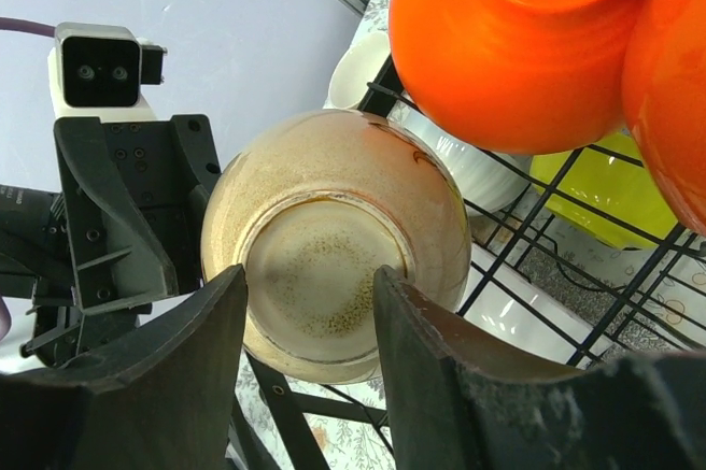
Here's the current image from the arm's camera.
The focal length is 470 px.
In the left-right direction, the yellow-green bowl @ x=606, y=182 is displaced from the claw by 175 mm to the right.
Counting only the direction the gripper points, the plain white bowl @ x=492, y=185 is ahead of the jaw tips by 174 mm.
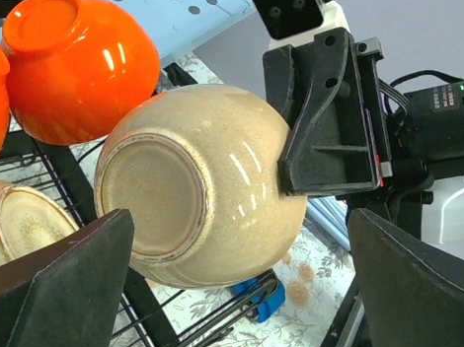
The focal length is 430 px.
In the left-right direction, the cream bowl @ x=187, y=170 is displaced from the claw by 24 mm to the left.
Counting only the direction the gripper points, the cream bowl @ x=187, y=170 is ahead of the jaw tips by 31 mm.
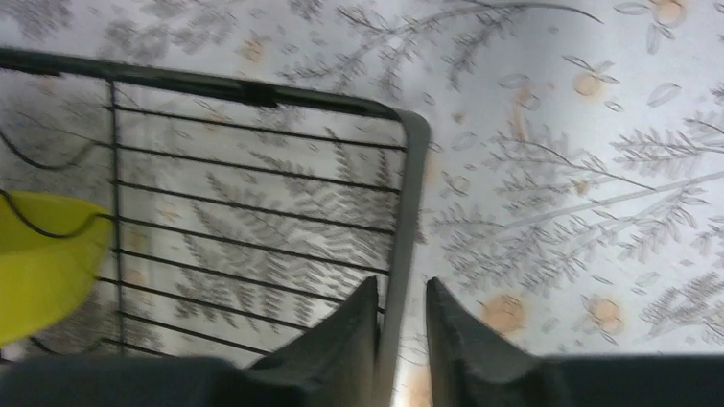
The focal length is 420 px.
In the left-right direction, the yellow-green bowl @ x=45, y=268 is displaced from the claw by 151 mm to the left.
Counting only the direction the gripper points, the yellow-green bowl is ahead of the jaw tips by 19 mm.
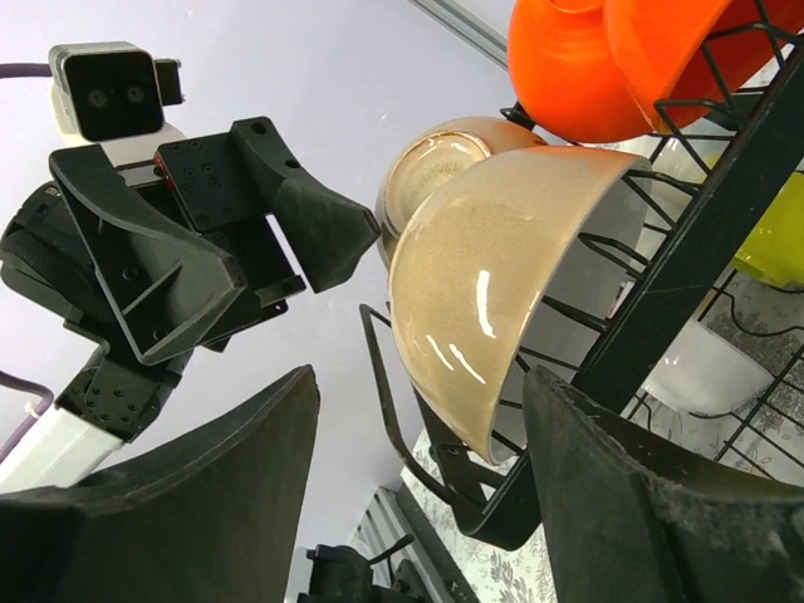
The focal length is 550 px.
In the left-right direction, the cream bowl @ x=493, y=254 is displaced from the claw by 20 mm to the right.
Counting only the direction the gripper points, the cream bowl @ x=493, y=254 is ahead of the jaw tips by 25 mm.
